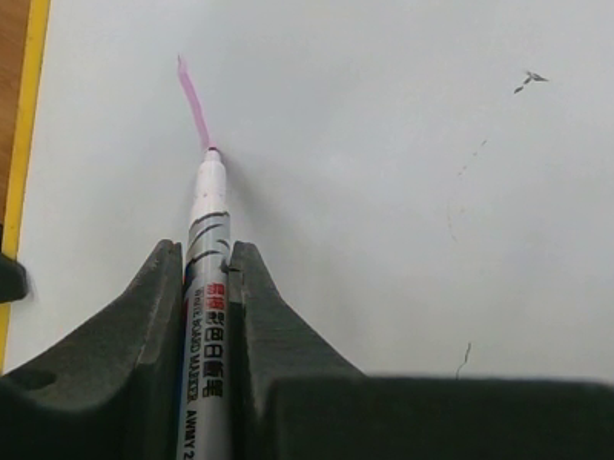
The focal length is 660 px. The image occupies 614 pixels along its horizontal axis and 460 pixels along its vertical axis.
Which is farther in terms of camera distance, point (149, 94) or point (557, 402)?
point (149, 94)

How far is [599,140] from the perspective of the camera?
6.84 inches

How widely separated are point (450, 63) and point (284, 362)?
0.368ft

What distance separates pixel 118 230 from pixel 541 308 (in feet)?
0.425

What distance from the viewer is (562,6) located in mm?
161

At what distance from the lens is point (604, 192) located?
17.9cm

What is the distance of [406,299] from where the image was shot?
204mm

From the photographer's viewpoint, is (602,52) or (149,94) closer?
(602,52)

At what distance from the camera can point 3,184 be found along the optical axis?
1.179 feet

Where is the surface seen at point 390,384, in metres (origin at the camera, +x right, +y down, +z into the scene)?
(0.004, 0.008, 0.036)

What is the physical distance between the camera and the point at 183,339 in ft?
0.367

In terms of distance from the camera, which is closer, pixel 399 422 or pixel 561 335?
pixel 399 422

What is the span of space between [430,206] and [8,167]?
0.272m

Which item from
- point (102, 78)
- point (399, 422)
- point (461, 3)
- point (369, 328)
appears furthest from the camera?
point (369, 328)

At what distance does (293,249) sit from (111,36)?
83mm

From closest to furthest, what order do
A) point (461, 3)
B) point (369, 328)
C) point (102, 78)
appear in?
point (461, 3) < point (102, 78) < point (369, 328)

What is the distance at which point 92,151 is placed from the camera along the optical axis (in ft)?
0.649

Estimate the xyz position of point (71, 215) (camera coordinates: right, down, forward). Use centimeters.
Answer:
(-7.8, -0.5, 21.1)

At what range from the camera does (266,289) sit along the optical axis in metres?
0.115

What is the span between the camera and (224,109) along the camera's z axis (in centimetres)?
18.5

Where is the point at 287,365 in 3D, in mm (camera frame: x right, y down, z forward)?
(-3, 17, 83)

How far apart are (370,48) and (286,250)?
0.217 ft
